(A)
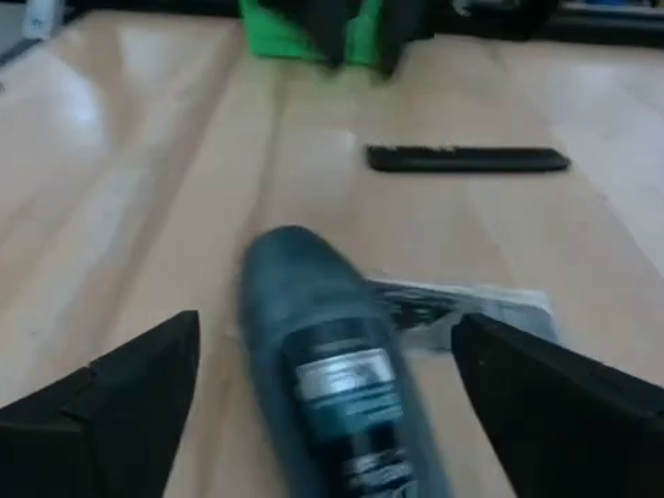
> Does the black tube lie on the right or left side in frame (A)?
right
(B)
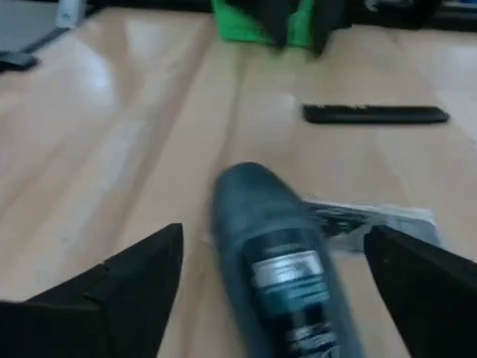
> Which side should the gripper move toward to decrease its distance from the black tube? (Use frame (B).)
right
